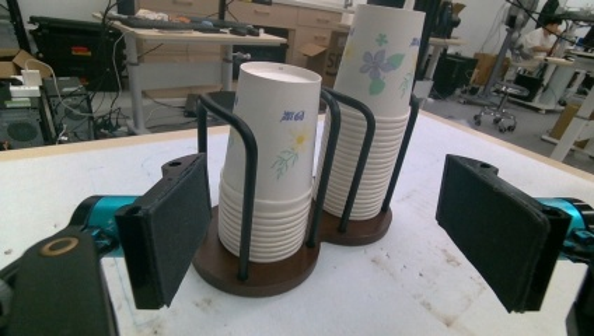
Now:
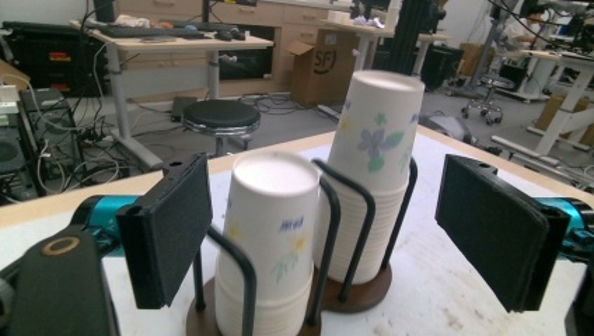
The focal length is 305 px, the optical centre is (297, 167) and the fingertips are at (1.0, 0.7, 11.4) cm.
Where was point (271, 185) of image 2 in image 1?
[274, 77]
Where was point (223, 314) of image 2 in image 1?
[224, 224]
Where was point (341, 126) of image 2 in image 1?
[344, 54]
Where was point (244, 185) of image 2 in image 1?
[250, 75]
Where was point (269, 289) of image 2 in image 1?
[269, 186]
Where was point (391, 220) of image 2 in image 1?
[391, 152]
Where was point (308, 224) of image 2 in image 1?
[309, 123]
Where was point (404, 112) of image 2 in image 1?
[405, 34]
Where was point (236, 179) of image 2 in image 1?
[242, 71]
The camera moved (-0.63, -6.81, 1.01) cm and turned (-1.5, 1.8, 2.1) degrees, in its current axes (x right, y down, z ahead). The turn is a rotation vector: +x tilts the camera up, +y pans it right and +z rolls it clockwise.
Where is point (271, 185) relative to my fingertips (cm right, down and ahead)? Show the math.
Match in image 1: (274, 77)
Lens distortion: small
With the camera's turn undone = (274, 77) rotated by (1.5, -1.8, -2.1) degrees = (261, 69)
Disparity in y = 69 - 185 = -116 px
Pixels from centre = 69 - 167 = -98 px
Depth = (focal length · move down - pixels from centre · move ahead) / disparity = (305 · (-6.81) - (-98) · 1.01) / (-116) = (-2077.05 - (-98.98)) / (-116) = -1978.07 / (-116) = 17.1 cm
Right of the camera = (x - centre x) · depth / focal length = (271 - 297) · 17.1 / 305 = -1.5 cm
Down from the camera = (y - centre y) · depth / focal length = (185 - 167) · 17.1 / 305 = 1.0 cm
From the fingertips = (right, down, depth) - fingertips = (-1.5, 1.0, 17.1) - (1.0, 0.7, 11.4) = (-2.5, 0.3, 5.7) cm
Would closing now pinch that exact spot? no
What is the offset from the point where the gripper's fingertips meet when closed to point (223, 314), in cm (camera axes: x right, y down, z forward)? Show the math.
Match in image 1: (224, 224)
Lens distortion: small
With the camera's turn undone = (224, 224) rotated by (1.5, -1.8, -2.1) degrees = (216, 219)
Disparity in y = 219 - 314 = -95 px
Pixels from centre = 219 - 167 = 52 px
Depth = (focal length · move down - pixels from centre · move ahead) / disparity = (305 · (-6.81) - 52 · 1.01) / (-95) = (-2077.05 - 52.52) / (-95) = -2129.57 / (-95) = 22.4 cm
Right of the camera = (x - centre x) · depth / focal length = (223 - 297) · 22.4 / 305 = -5.4 cm
Down from the camera = (y - centre y) · depth / focal length = (314 - 167) · 22.4 / 305 = 10.8 cm
From the fingertips = (right, down, depth) - fingertips = (-5.4, 10.8, 22.4) - (1.0, 0.7, 11.4) = (-6.4, 10.1, 11.0) cm
Would closing now pinch that exact spot? no
